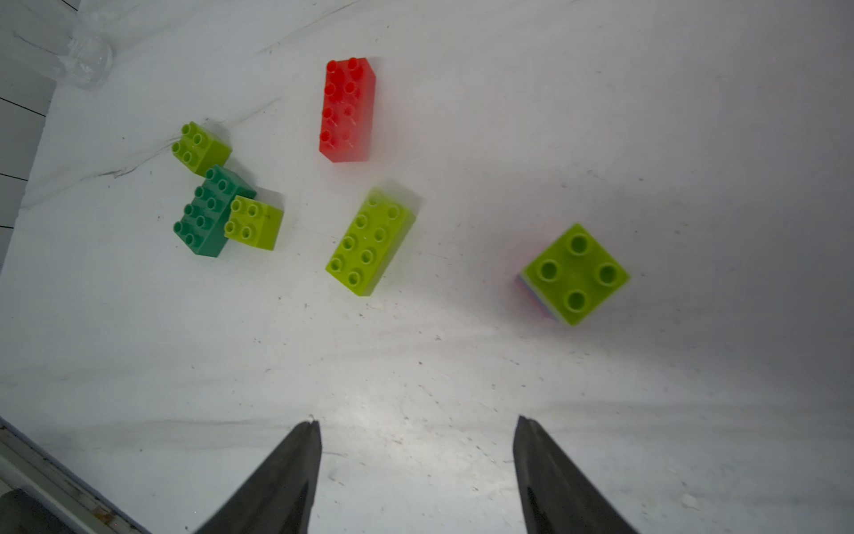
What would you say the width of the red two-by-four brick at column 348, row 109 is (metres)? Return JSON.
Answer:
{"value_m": 0.035}
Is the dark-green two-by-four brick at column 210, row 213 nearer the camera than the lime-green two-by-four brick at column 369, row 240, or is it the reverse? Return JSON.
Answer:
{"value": "lime-green two-by-four brick"}
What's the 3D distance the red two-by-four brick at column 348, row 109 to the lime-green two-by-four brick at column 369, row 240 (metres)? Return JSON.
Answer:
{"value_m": 0.090}
